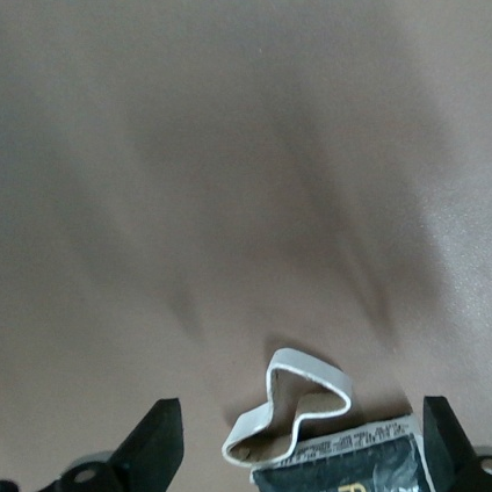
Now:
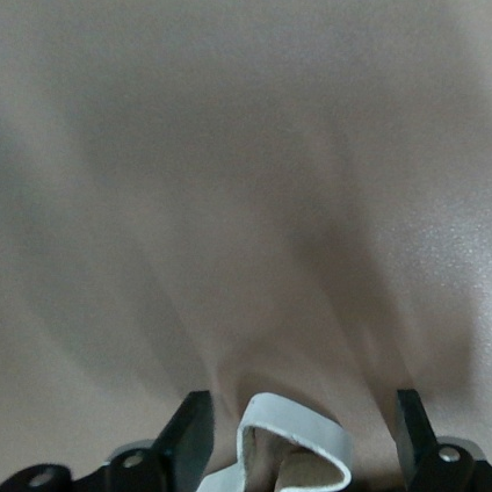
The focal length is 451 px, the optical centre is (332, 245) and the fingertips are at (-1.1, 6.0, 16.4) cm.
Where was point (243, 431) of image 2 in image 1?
[270, 373]
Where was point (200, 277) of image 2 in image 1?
[232, 259]
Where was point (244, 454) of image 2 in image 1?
[272, 390]
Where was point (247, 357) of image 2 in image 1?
[270, 321]
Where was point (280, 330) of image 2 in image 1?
[295, 300]
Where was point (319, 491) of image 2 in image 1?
[328, 415]
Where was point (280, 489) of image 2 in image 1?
[299, 415]
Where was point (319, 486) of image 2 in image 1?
[328, 412]
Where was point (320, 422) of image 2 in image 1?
[327, 368]
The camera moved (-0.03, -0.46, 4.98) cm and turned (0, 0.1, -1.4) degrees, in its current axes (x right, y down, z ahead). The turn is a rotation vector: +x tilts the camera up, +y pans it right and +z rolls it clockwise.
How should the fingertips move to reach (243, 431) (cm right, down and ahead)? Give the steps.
In image 1: (270, 373)
Lens distortion: small
Without the rotation = (270, 373) rotated by (0, -0.1, 1.4) degrees = (266, 371)
Disparity in y = 371 − 431 = -60 px
Pixels from centre = 371 − 245 = 126 px
Depth = (focal length × move down − pixels from centre × move ahead) / disparity = (451 × (-0.46) − 126 × 4.98) / (-60) = (-207.46 − 627.48) / (-60) = -834.94 / (-60) = 13.9 cm
Right of the camera = (x − centre x) × depth / focal length = (243 − 332) × 13.9 / 451 = -2.7 cm
Down from the camera = (y − centre y) × depth / focal length = (431 − 245) × 13.9 / 451 = 5.7 cm
From the fingertips = (right, down, depth) − fingertips = (-2.7, 5.7, 13.9) − (-1.1, 6.0, 16.4) = (-1.6, -0.3, -2.5) cm
Is that point where the fingertips would close? yes
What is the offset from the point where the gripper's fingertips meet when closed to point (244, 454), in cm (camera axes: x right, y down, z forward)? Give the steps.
In image 1: (272, 390)
Lens distortion: small
Without the rotation = (272, 390) rotated by (0, -0.1, 1.4) degrees = (268, 389)
Disparity in y = 389 − 454 = -65 px
Pixels from centre = 389 − 245 = 144 px
Depth = (focal length × move down − pixels from centre × move ahead) / disparity = (451 × (-0.46) − 144 × 4.98) / (-65) = (-207.46 − 717.12) / (-65) = -924.58 / (-65) = 14.2 cm
Right of the camera = (x − centre x) × depth / focal length = (244 − 332) × 14.2 / 451 = -2.8 cm
Down from the camera = (y − centre y) × depth / focal length = (454 − 245) × 14.2 / 451 = 6.6 cm
From the fingertips = (right, down, depth) − fingertips = (-2.8, 6.6, 14.2) − (-1.1, 6.0, 16.4) = (-1.7, 0.6, -2.2) cm
Is that point where the fingertips would close? yes
